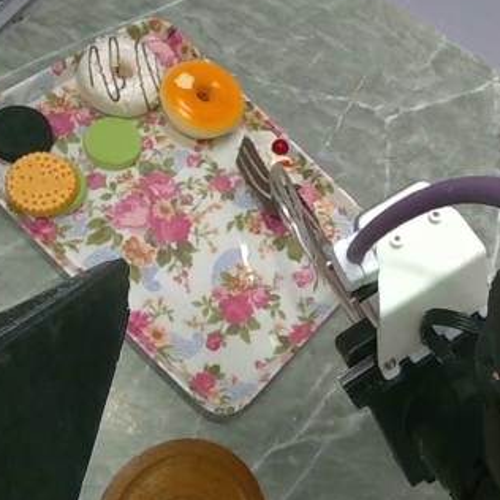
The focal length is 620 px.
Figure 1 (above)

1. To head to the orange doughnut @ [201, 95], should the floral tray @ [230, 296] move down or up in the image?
Up.
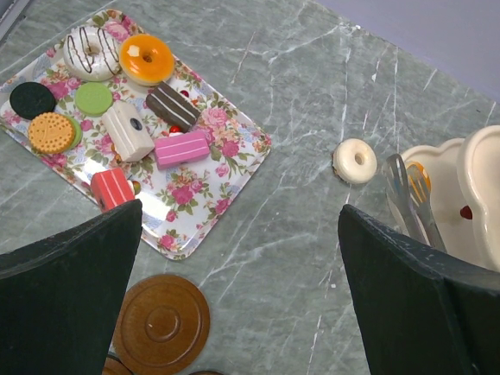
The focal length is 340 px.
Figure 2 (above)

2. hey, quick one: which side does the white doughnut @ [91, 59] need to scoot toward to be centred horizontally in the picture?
Right.
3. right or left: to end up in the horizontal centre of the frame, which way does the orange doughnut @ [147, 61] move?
Right.
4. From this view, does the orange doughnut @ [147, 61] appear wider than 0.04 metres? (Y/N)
Y.
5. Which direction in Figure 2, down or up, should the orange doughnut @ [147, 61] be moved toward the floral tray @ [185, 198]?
Down.
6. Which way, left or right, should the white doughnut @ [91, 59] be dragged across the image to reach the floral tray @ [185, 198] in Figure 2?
Right.
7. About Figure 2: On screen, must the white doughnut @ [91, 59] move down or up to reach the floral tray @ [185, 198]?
Down.
